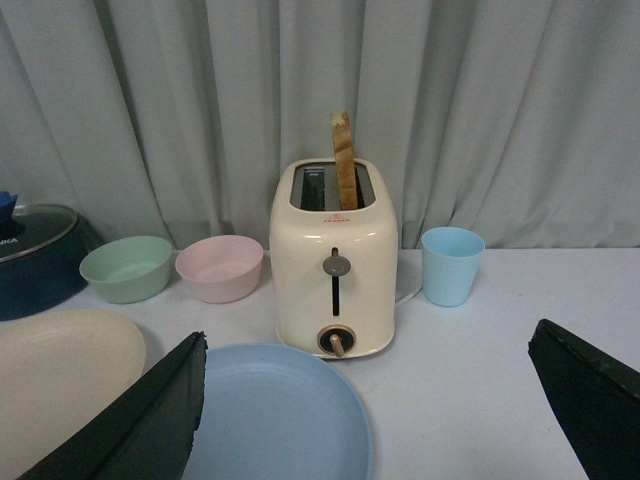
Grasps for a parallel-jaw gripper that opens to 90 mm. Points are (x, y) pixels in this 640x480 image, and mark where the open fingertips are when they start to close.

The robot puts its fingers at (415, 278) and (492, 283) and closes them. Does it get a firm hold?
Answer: No

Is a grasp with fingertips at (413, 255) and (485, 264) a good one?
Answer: Yes

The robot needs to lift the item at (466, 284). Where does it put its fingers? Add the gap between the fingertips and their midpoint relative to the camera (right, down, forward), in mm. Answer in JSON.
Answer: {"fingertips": [[413, 251], [486, 266]], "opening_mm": 90, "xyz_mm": [161, 17, 499]}

